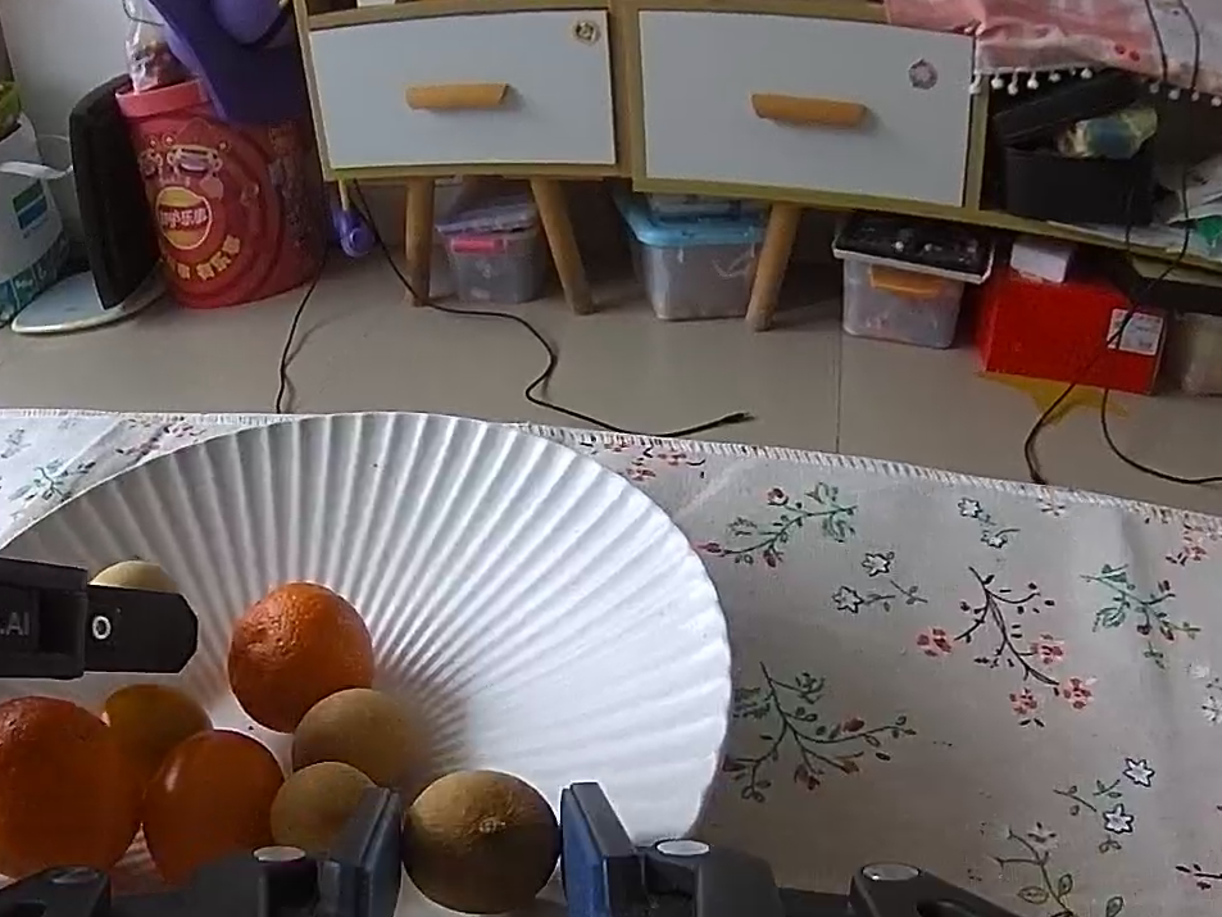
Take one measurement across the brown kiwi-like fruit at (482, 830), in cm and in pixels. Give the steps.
True size ~ 2.1 cm
Endpoints: (482, 771), (482, 915)
Size in the image = 915 - 771 = 144 px
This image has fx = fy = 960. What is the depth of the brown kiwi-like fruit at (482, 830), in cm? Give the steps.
Distance = focal length * true size / size in the image = 960 * 2.1 / 144 = 14.0 cm
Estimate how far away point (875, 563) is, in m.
0.273
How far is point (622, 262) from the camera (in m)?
1.186
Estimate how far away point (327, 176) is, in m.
1.107
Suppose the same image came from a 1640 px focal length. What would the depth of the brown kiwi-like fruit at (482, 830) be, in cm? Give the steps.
Distance = focal length * true size / size in the image = 1640 * 2.1 / 144 = 23.9 cm
